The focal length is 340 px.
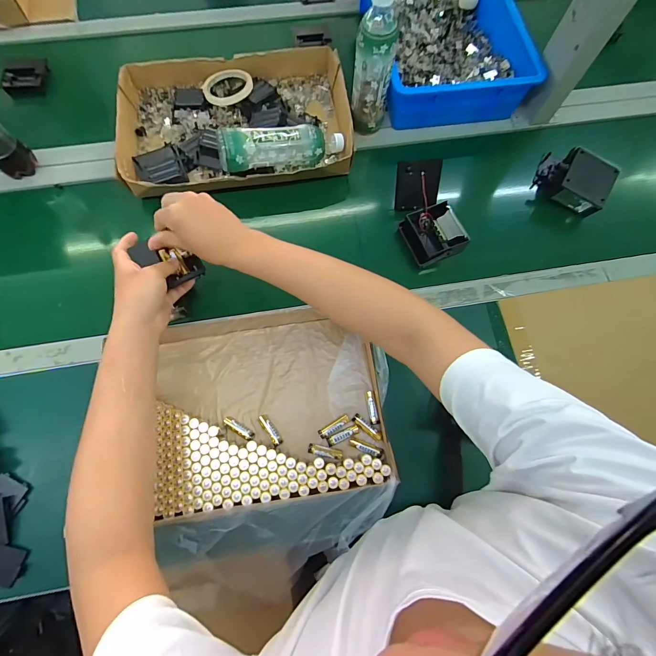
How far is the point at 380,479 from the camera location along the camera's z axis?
44.8cm

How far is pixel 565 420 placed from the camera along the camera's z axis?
247 millimetres

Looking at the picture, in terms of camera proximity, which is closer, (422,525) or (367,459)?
(422,525)

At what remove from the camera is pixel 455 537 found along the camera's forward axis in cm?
27.4

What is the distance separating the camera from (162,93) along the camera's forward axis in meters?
0.688

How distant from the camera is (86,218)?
31.00 inches

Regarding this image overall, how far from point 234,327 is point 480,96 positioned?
602 millimetres

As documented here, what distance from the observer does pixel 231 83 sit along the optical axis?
0.686 m

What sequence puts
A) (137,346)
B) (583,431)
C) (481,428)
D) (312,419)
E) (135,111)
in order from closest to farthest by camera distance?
(583,431), (481,428), (137,346), (312,419), (135,111)

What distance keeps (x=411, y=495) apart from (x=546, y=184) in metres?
0.611

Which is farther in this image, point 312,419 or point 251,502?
point 312,419

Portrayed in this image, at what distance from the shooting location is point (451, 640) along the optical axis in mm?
193

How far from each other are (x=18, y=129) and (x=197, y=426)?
77.4 cm

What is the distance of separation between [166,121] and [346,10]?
47.9 cm

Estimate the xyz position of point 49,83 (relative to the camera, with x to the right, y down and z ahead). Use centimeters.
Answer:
(-58.0, -51.0, 71.7)

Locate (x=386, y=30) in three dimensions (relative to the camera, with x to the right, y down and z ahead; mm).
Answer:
(87, -444, 513)

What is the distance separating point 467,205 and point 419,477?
0.761m

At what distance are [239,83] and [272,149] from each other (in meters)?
0.238

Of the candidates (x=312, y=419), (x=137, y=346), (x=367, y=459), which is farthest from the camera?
(x=312, y=419)

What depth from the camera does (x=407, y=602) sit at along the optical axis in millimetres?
210

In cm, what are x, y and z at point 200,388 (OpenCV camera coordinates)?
(-19.4, 9.2, 52.5)

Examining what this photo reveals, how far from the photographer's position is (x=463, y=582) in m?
0.232

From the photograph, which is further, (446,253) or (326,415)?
(446,253)
